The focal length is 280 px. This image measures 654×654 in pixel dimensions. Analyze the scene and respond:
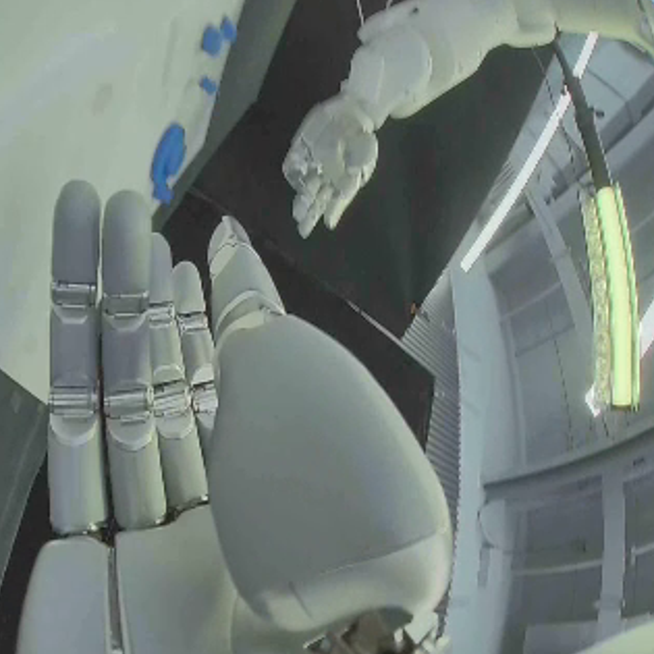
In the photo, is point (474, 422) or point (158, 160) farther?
point (474, 422)

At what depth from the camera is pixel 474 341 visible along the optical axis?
212.7 cm

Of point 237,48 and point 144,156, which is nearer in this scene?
point 144,156

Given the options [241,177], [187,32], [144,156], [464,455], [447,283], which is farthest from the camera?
[447,283]

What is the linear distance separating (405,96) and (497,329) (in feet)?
8.657

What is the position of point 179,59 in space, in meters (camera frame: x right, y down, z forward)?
(-0.116, -0.191, 0.178)

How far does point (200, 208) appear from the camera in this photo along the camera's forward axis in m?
0.967

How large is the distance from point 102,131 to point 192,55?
0.122 meters

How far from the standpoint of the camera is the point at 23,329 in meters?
0.114

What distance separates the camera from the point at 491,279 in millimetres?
2741

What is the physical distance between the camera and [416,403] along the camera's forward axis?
4.256 ft

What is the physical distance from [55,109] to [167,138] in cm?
17.3

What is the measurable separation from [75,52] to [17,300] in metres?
0.124

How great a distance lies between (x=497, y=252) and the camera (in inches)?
102.50

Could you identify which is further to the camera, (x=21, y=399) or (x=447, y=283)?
(x=447, y=283)

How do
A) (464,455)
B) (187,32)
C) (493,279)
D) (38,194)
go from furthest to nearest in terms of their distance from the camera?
(493,279) > (464,455) > (187,32) > (38,194)

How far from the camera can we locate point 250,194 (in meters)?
0.971

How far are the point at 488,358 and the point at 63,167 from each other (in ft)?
8.509

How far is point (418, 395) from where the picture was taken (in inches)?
52.49

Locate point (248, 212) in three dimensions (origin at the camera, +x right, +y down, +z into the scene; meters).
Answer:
(-0.294, -0.355, 1.015)

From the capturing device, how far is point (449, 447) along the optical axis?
1.573 m

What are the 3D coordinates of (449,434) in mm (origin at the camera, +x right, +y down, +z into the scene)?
(757, 509, 1605)

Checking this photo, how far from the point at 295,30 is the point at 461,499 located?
1.959 metres
